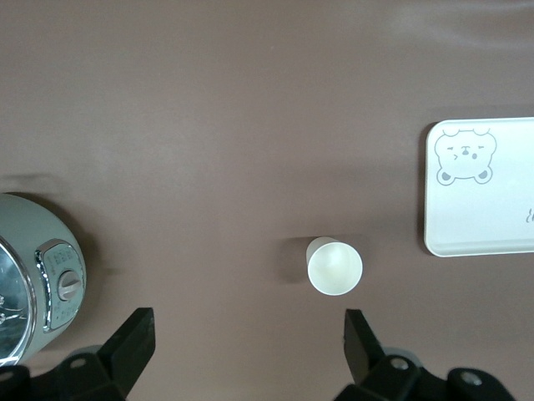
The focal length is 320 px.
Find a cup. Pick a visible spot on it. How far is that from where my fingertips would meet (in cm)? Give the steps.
Where the fingertips would meet: at (249, 326), depth ~ 16.4 cm
Cup: at (335, 262), depth ~ 46.2 cm
Ahead = object depth - fingertip depth = 46.2 - 16.4 = 29.8 cm
Right of the fingertips ~ 10.4 cm
Down from the fingertips ~ 2.1 cm
Straight-line distance = sqrt(ahead**2 + right**2 + down**2) = sqrt(29.8**2 + 10.4**2 + 2.1**2) = 31.6 cm
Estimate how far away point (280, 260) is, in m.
0.533
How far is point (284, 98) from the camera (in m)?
0.501
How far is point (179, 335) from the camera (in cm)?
54.2
